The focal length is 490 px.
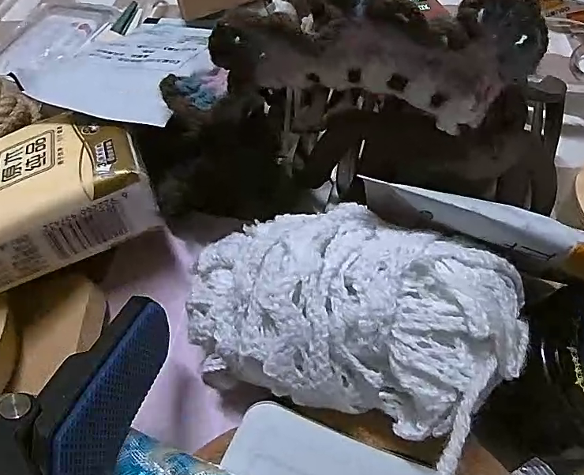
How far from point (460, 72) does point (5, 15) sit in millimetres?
354

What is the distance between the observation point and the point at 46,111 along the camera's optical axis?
15.3cm

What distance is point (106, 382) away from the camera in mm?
89

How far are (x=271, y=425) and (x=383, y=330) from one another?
0.108 feet

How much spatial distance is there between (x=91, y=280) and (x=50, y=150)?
1.67 inches

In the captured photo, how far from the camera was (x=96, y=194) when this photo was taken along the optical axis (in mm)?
127

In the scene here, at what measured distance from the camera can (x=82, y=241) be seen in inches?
5.26

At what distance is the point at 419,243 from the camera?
0.300 feet

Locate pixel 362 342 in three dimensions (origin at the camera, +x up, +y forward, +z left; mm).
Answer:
(-20, 88, -13)

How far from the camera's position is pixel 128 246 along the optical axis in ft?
0.526

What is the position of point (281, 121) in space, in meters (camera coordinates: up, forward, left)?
(0.036, 0.152, 0.004)

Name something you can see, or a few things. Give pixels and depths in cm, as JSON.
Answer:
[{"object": "white yarn ball", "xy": [357, 318], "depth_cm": 8.9}]

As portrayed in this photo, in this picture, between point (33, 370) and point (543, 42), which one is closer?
point (543, 42)

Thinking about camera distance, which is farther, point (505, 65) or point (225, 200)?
point (225, 200)

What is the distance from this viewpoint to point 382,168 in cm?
13.3

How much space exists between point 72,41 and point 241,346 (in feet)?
0.707

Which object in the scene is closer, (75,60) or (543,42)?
(543,42)

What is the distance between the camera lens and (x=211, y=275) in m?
0.115
